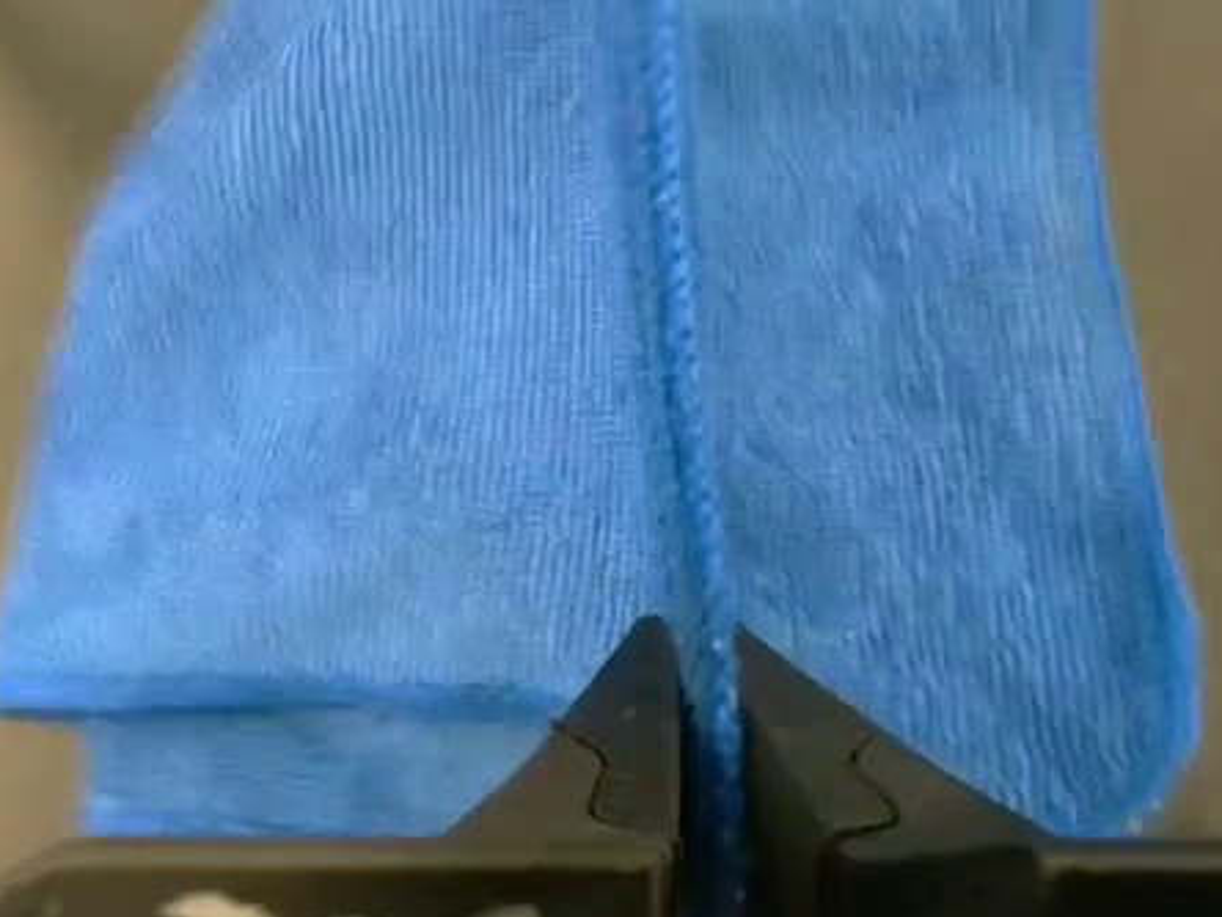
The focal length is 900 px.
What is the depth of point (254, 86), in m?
0.15
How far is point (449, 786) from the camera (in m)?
0.12
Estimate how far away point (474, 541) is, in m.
0.13
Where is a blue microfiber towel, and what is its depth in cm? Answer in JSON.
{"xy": [521, 375], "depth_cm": 13.7}
